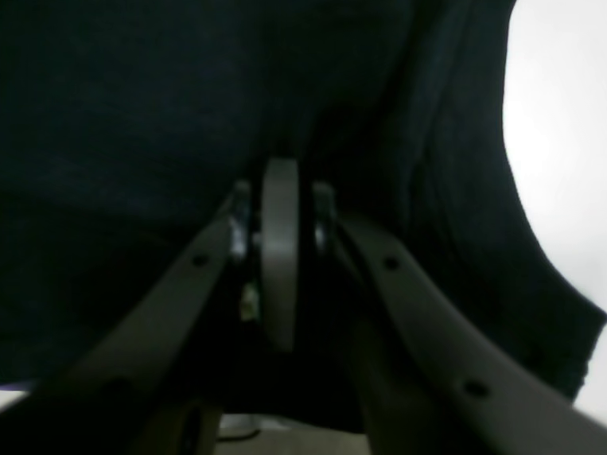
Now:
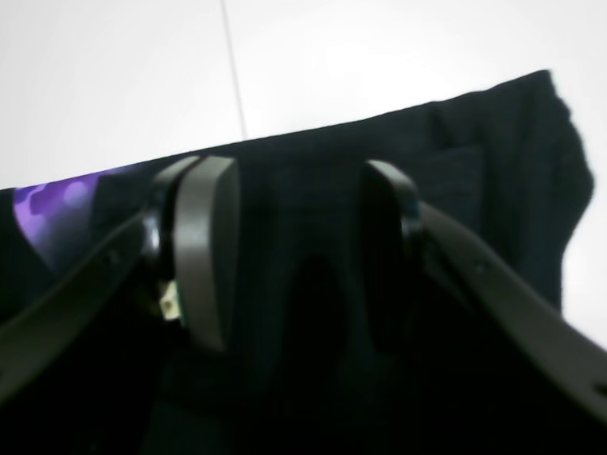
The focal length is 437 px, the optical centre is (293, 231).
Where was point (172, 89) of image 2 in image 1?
out of view
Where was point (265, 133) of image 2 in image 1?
out of view
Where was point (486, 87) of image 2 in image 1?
out of view
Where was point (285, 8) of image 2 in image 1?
out of view
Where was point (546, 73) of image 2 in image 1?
out of view
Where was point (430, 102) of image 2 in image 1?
out of view
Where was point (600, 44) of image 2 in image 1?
out of view
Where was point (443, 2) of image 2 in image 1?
out of view
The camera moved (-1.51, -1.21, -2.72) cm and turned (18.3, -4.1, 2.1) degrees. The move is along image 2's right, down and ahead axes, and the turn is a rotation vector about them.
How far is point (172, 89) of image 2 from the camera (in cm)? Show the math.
Same point in image 1: out of view, so can't triangulate
Depth by eye ≈ 21.2 cm
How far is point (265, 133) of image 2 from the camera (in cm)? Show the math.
Same point in image 1: out of view, so can't triangulate
Depth by eye ≈ 19.6 cm
